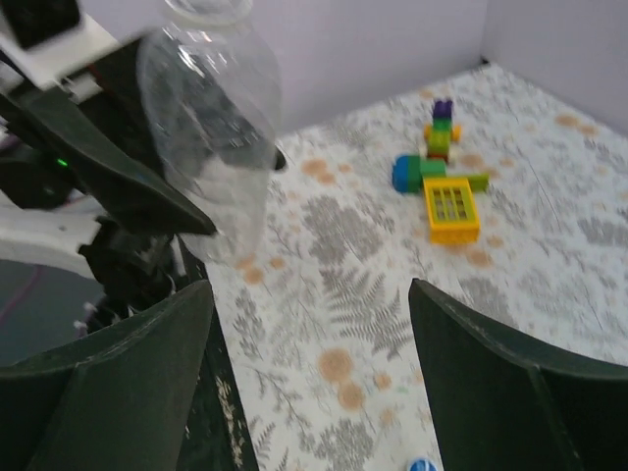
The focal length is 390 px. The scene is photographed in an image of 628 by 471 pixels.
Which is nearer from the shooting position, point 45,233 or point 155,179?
point 155,179

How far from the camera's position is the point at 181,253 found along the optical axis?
0.594 m

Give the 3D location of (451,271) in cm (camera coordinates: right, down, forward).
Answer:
(18.1, 4.1, 50.6)

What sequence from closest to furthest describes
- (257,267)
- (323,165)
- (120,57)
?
(120,57) < (257,267) < (323,165)

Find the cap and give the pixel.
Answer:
(422, 465)

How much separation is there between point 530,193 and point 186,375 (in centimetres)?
59.2

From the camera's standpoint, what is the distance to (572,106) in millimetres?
698

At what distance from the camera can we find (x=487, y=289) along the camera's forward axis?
48.1cm

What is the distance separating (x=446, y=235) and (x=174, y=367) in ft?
1.547

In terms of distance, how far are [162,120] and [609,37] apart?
741mm

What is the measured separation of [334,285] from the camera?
1.702 feet

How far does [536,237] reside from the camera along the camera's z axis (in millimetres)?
521

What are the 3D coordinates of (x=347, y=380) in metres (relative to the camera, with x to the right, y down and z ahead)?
(0.038, 0.158, 0.434)

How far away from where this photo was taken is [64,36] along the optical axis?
0.754 feet

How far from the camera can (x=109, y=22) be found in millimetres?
562

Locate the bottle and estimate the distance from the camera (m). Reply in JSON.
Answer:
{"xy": [211, 128], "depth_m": 0.168}

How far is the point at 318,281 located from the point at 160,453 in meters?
0.429

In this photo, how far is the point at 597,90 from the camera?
65.2cm

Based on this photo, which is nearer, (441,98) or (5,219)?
(5,219)
